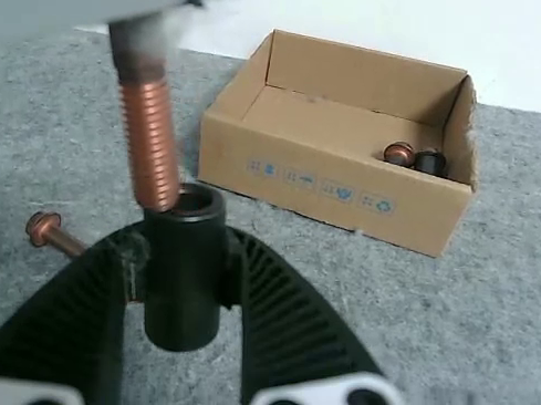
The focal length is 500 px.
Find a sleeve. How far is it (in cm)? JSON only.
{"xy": [179, 307], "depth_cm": 11.1}
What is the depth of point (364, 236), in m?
0.29
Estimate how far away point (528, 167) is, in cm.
36.0
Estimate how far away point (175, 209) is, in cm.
10.6
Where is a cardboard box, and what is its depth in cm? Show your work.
Pixel: (331, 188)
Opposite edges: (220, 91), (477, 172)
Size in pixels = √((477 − 220)² + (172 − 91)²) = 269 px
Physical size ≈ 15.6 cm
Distance from the camera = focal length × physical size / size in pixels = 500 × 15.6 / 269 = 29.0 cm
